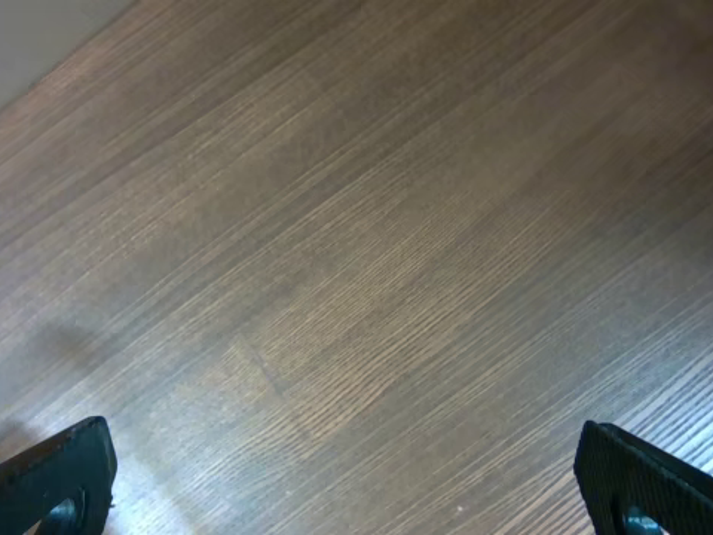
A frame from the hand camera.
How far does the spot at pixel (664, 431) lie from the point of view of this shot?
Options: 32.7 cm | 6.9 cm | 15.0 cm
32.7 cm
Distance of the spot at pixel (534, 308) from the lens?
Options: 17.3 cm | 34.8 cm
34.8 cm
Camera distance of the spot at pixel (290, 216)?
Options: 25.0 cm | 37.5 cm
37.5 cm
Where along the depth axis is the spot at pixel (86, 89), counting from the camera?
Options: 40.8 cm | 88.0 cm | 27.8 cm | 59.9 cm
40.8 cm
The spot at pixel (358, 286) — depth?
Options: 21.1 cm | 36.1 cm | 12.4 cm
36.1 cm
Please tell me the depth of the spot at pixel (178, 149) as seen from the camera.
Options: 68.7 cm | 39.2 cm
39.2 cm
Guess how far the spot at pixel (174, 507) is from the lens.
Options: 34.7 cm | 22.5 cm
34.7 cm
